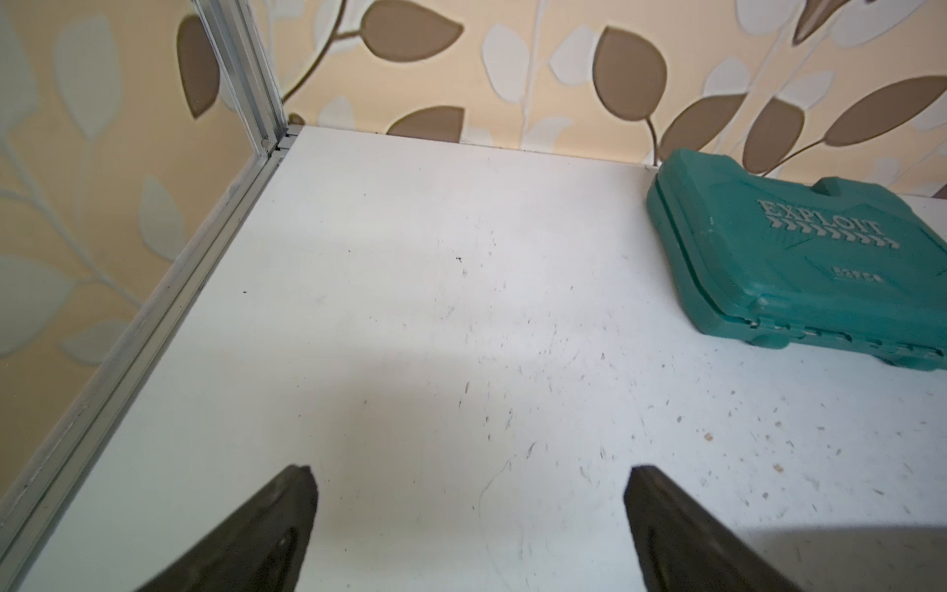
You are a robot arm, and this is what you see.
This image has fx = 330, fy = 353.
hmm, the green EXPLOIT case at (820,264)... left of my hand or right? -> Relative to the end effector, the green EXPLOIT case falls on the right.
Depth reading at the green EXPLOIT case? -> The distance between the camera and the green EXPLOIT case comes out to 25.5 cm.
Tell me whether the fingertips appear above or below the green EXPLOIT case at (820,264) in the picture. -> The fingertips appear below the green EXPLOIT case at (820,264) in the picture.
